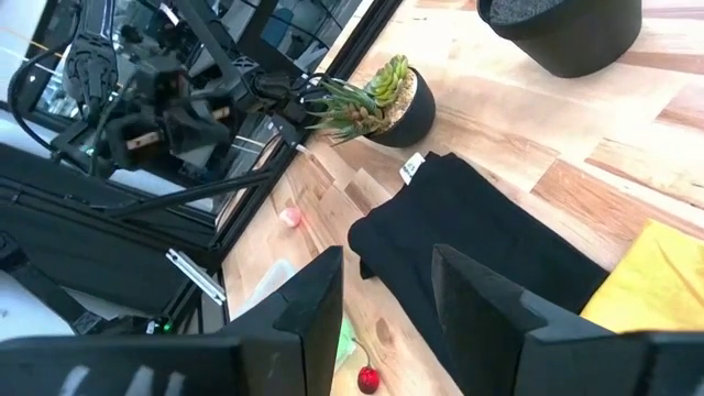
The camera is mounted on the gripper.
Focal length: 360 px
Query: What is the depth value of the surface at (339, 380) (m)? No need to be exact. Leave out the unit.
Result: 0.38
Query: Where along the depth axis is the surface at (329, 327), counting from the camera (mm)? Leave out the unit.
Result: 80
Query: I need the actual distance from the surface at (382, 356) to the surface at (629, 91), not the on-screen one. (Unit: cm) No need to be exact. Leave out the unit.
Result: 32
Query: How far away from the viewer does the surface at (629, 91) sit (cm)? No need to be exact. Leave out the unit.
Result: 29
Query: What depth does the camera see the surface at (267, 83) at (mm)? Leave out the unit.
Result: 641
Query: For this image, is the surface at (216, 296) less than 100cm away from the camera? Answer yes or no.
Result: yes
